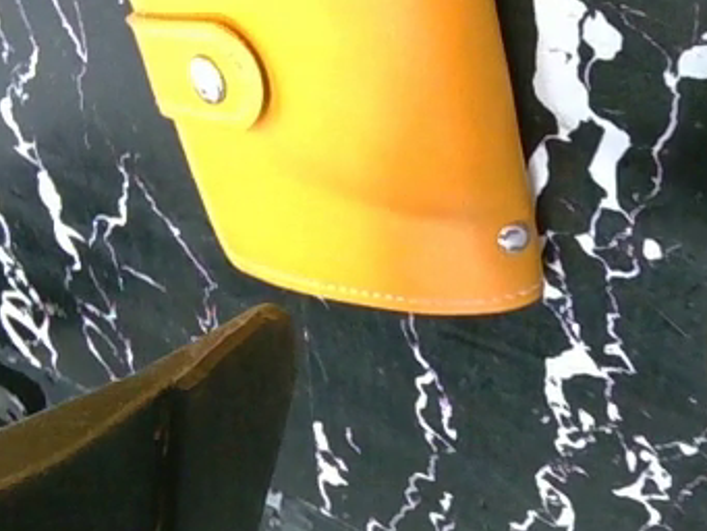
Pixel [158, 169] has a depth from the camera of twenty-five centimetres.
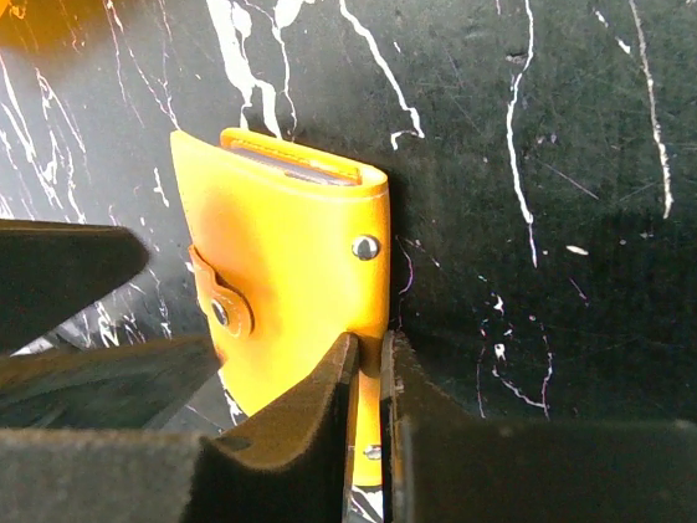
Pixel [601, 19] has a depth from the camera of nine centimetres.
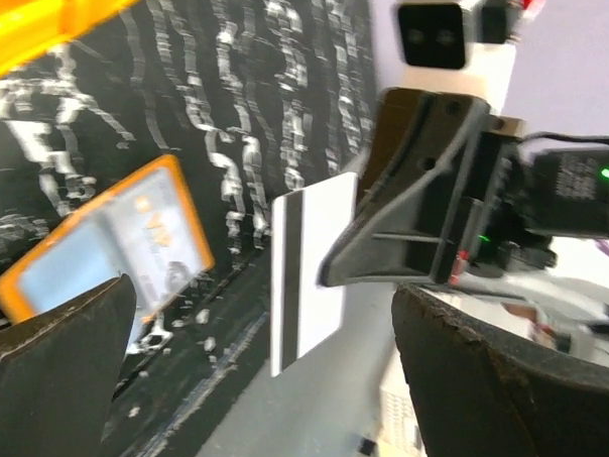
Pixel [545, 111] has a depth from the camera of sixty-three centimetres.
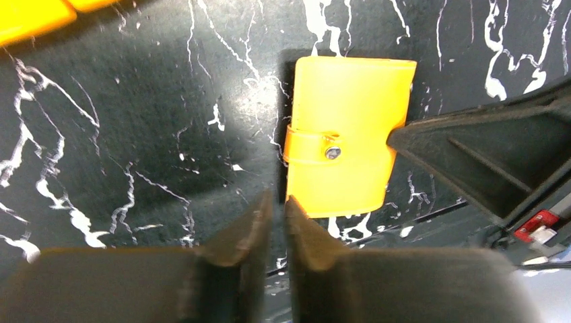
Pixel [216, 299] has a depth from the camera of five centimetres.
